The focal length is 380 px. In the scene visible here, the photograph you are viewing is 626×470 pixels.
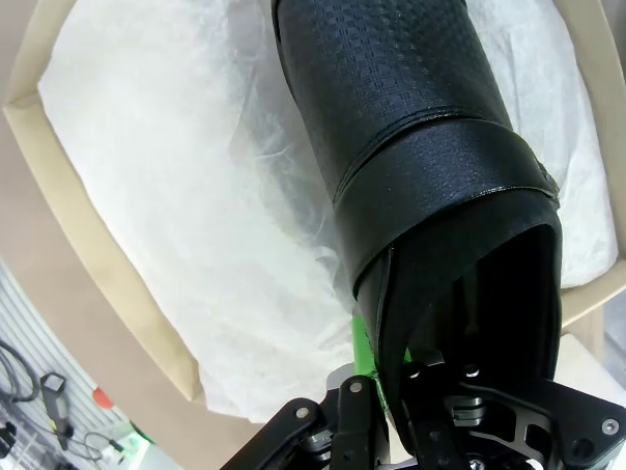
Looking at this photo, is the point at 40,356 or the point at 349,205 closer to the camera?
the point at 349,205

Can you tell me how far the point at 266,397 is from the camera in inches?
10.73

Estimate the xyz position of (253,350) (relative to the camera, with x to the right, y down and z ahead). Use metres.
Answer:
(-0.044, 0.086, 0.269)

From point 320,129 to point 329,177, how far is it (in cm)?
1.6

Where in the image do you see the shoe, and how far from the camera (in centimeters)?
[394, 119], 9.7 centimeters

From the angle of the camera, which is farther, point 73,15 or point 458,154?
point 73,15

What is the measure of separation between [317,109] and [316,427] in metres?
0.096

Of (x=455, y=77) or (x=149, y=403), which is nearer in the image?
(x=455, y=77)

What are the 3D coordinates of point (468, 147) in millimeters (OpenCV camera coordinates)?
(40, -22, 88)

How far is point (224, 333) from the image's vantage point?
0.272 meters

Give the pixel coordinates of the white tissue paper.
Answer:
(208,191)

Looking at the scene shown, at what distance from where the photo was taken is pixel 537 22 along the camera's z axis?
164 millimetres

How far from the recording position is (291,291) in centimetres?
20.9

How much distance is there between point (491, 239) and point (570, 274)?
0.196 m

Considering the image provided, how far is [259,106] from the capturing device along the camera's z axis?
0.537 ft

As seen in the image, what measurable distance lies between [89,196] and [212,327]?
0.152 meters

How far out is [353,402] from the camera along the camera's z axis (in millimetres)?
99

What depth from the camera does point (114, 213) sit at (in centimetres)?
27.2

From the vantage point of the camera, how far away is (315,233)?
187 mm
